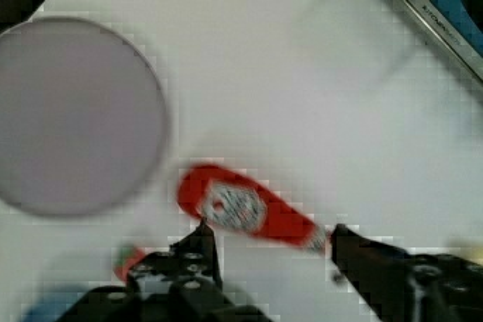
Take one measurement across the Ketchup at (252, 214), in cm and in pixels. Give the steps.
True size: about 6.2 cm
Edges: (244, 234), (264, 186)
Size in the image = sqrt((264 - 244)^2 + (234 - 186)^2) = 52 px
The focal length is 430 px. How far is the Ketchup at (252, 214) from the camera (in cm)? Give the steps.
Depth = focal length * true size / size in the image = 430 * 6.2 / 52 = 51.3 cm
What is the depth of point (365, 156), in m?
0.557
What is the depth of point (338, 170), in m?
0.555
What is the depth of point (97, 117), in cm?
54.2
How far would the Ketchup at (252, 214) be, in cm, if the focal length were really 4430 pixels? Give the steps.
Depth = focal length * true size / size in the image = 4430 * 6.2 / 52 = 528.2 cm
